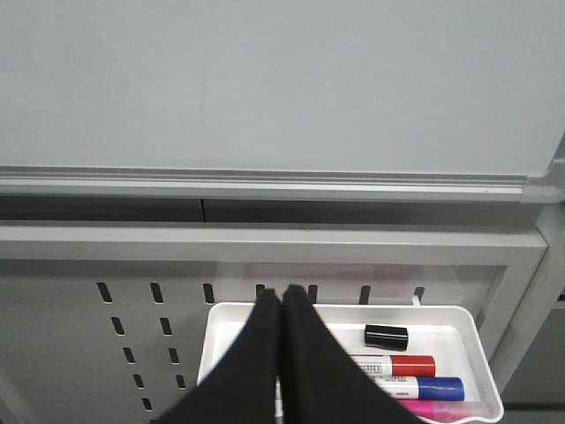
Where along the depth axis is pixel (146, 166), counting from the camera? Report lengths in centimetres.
25.4 cm

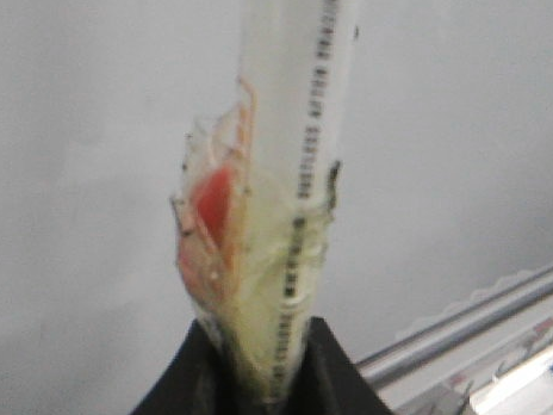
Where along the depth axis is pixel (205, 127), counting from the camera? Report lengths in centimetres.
14.8 cm

